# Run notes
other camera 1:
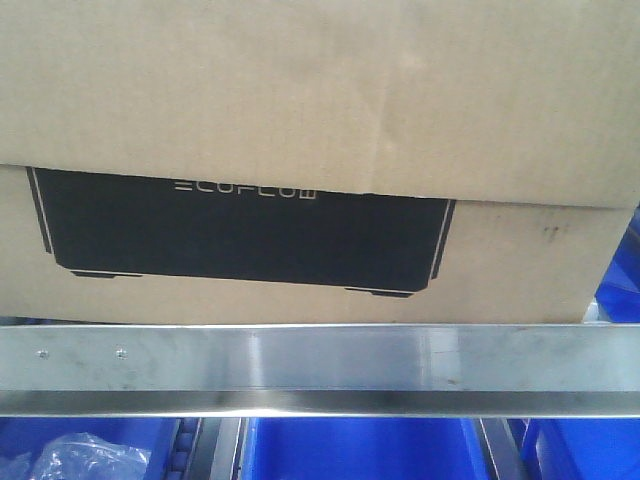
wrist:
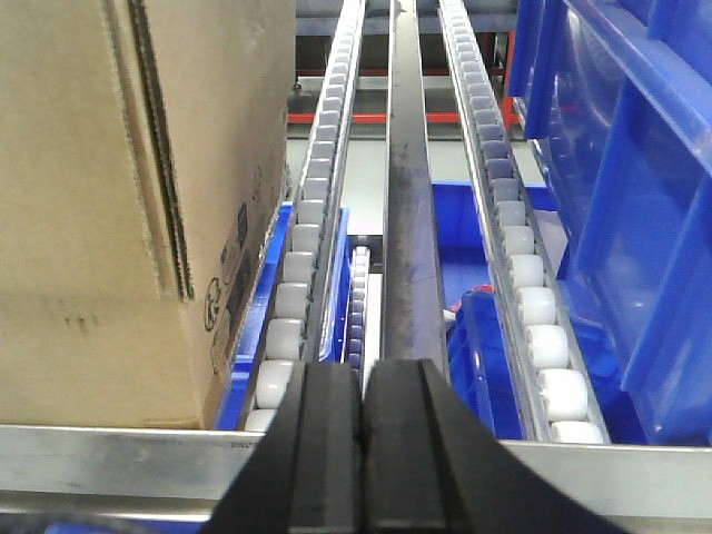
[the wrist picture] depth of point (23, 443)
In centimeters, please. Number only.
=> 27.7
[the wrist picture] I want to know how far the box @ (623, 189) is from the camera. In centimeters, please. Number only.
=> 32.8
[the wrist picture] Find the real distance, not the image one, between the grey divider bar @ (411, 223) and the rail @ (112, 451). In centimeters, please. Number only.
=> 26.5
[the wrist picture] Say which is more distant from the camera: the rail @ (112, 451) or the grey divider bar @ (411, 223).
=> grey divider bar
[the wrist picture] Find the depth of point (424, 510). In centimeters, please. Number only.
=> 7.0
